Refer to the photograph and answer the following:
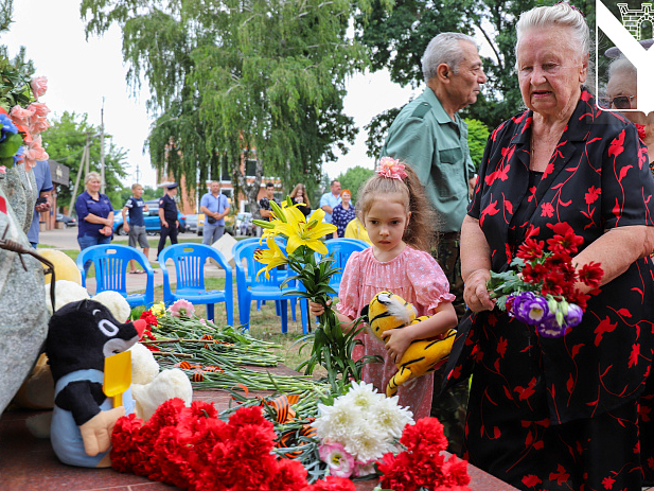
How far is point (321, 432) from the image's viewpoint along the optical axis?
64.8 inches

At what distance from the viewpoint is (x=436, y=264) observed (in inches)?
110

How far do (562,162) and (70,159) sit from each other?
58.4 m

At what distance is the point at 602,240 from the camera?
1834 millimetres

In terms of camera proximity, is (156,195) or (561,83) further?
(156,195)

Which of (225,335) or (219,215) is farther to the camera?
(219,215)

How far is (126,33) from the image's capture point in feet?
60.1

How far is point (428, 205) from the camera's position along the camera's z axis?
118 inches

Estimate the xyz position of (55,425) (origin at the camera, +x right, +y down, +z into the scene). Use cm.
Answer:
(-72, 48, 172)

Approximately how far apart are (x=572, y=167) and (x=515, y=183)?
0.63ft

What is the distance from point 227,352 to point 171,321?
0.56m

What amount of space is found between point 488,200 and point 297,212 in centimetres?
66

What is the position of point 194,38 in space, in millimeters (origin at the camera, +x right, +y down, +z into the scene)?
(-3820, -5964, 18660)

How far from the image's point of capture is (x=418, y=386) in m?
2.75

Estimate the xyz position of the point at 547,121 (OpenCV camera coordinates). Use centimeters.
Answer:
(74, -41, 213)

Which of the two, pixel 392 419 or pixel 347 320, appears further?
pixel 347 320

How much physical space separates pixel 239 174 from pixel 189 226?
715 inches

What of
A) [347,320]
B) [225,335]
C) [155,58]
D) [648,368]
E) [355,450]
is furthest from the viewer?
[155,58]

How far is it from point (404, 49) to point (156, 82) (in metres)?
7.88

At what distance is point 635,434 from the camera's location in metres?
1.96

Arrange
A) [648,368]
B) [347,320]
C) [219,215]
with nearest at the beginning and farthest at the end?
1. [648,368]
2. [347,320]
3. [219,215]

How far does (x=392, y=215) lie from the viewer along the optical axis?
2.76m

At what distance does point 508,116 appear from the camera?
18.8 metres
